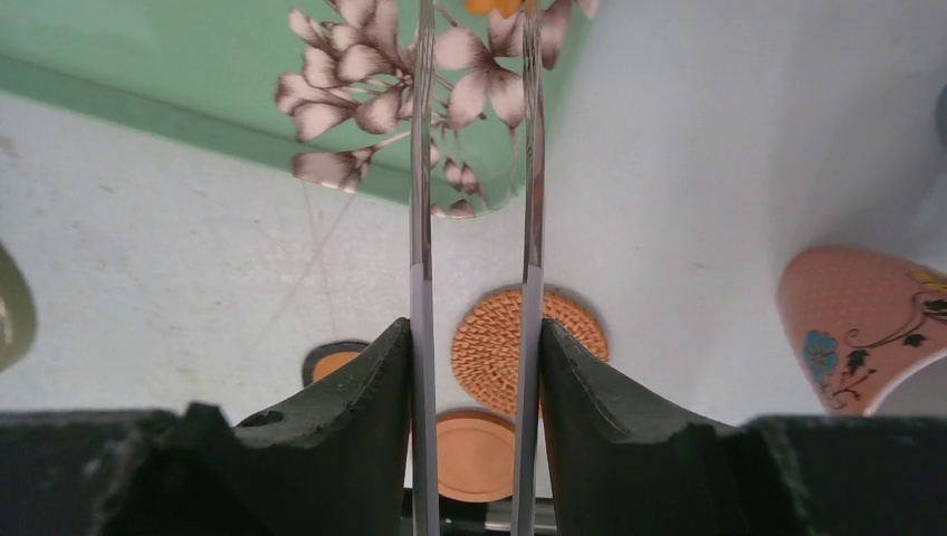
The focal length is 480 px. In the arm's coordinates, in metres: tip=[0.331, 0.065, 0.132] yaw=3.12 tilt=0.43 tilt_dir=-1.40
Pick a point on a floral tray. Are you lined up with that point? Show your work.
Floral tray: at (182, 67)
Going straight down, the gripper lands at: (495, 210)
Gap right in the picture ≈ -0.157 m
Gap up in the picture ≈ 0.069 m
Picture right, in the arm's axes = (cos(yaw), sin(yaw)) = (cos(3.12), sin(3.12)) = (-1.000, 0.022)
Picture up, in the arm's axes = (-sin(yaw), cos(yaw)) = (-0.022, -1.000)
Move = gap right × picture right + gap up × picture up = -0.157 × (-1.000, 0.022) + 0.069 × (-0.022, -1.000) = (0.155, -0.072) m
Target = tip + move = (0.331, 0.065) + (0.155, -0.072) = (0.486, -0.007) m
Length of the move = √(0.155² + (-0.072)²) = 0.171 m
Lined up (within 0.02 m)? 0.171 ≥ 0.02, so no
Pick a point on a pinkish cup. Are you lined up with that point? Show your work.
Pinkish cup: at (862, 300)
Going straight down, the gripper lands at: (495, 210)
Gap right in the picture ≈ 0.160 m
Gap up in the picture ≈ -0.023 m
Picture right, in the arm's axes = (cos(yaw), sin(yaw)) = (cos(3.12), sin(3.12)) = (-1.000, 0.022)
Picture up, in the arm's axes = (-sin(yaw), cos(yaw)) = (-0.022, -1.000)
Move = gap right × picture right + gap up × picture up = 0.160 × (-1.000, 0.022) + (-0.023) × (-0.022, -1.000) = (-0.159, 0.027) m
Target = tip + move = (0.331, 0.065) + (-0.159, 0.027) = (0.172, 0.092) m
Length of the move = √((-0.159)² + 0.027²) = 0.161 m
Lined up (within 0.02 m)? 0.161 ≥ 0.02, so no
